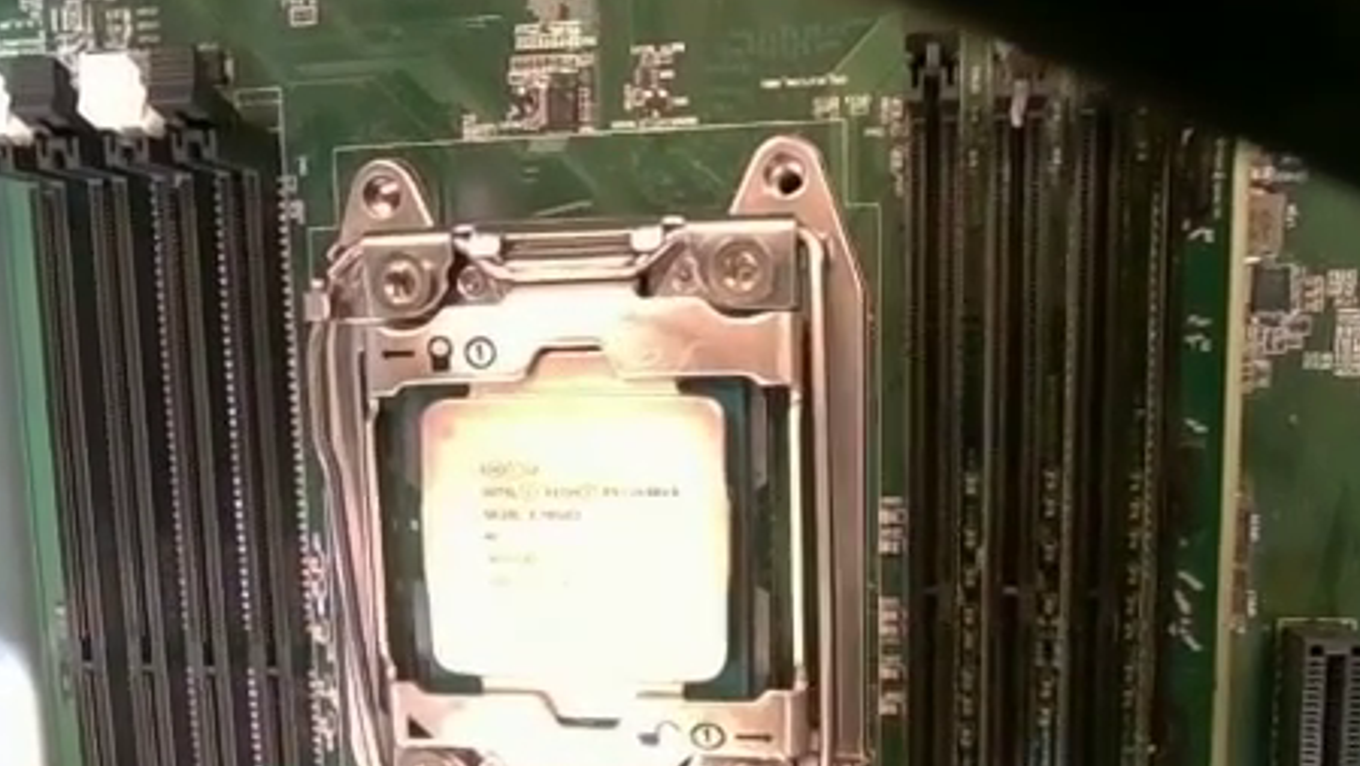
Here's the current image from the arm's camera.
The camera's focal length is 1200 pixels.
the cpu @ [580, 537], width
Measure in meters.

0.042 m

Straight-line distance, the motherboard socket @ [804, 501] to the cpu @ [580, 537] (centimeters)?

3.0 cm

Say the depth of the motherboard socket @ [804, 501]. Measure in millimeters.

156 mm

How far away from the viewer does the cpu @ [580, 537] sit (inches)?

6.2 in

